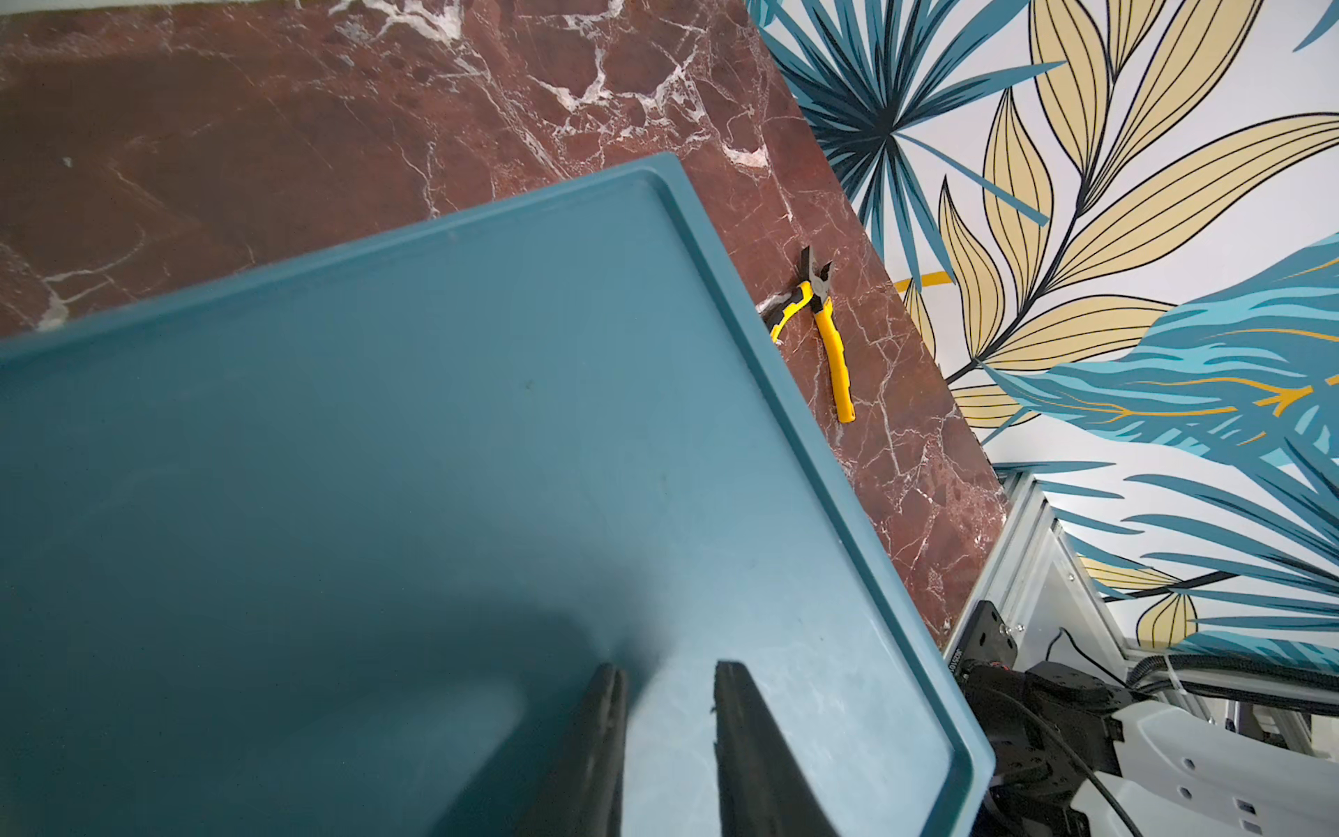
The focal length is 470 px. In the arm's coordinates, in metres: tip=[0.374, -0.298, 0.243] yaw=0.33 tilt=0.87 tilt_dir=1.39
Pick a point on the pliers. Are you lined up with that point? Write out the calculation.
Pliers: at (826, 326)
Spot straight below the gripper: (659, 677)
Offset right in the image ≈ 0.314 m
Offset up in the image ≈ 0.234 m
Image right, in the arm's axes = (cos(yaw), sin(yaw)) = (cos(0.33), sin(0.33)) = (0.946, 0.324)
Image up, in the arm's axes = (-sin(yaw), cos(yaw)) = (-0.324, 0.946)
Move = offset right × image right + offset up × image up = 0.314 × (0.946, 0.324) + 0.234 × (-0.324, 0.946) = (0.221, 0.323) m
Target = tip + move = (0.374, -0.298) + (0.221, 0.323) = (0.595, 0.025) m
Distance to move = √(0.221² + 0.323²) = 0.391 m
Lined up (within 0.02 m)? 0.391 ≥ 0.02, so no
